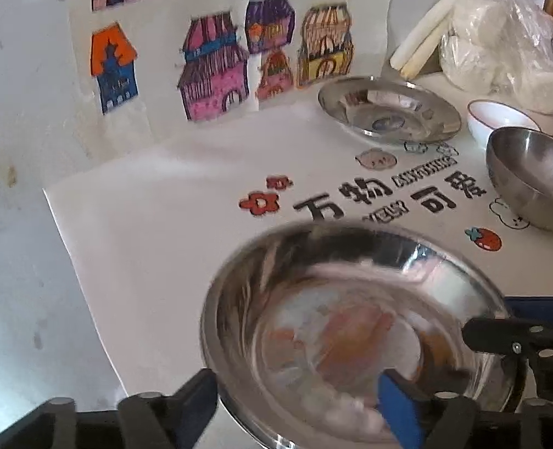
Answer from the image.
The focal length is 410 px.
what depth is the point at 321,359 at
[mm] approx. 184 mm
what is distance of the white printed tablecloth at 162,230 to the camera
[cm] approx. 30.0 cm
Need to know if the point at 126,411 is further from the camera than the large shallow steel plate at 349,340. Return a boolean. false
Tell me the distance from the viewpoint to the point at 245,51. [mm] approx. 395 mm
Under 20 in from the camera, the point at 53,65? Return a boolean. true
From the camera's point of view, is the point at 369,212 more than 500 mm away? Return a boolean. false
